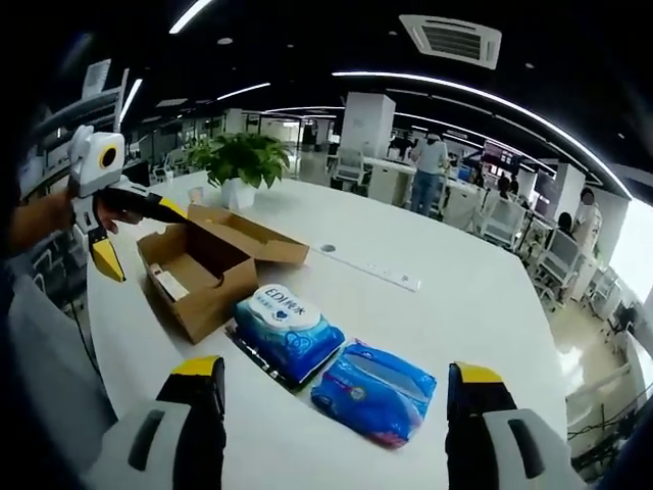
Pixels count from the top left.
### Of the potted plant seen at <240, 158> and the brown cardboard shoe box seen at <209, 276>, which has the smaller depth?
the brown cardboard shoe box

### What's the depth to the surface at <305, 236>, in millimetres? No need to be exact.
615 mm

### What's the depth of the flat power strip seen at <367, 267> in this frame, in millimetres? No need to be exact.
512 mm

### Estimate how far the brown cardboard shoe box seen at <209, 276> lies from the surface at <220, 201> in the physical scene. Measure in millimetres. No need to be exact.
561 mm

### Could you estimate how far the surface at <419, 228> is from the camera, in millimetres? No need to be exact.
802 mm

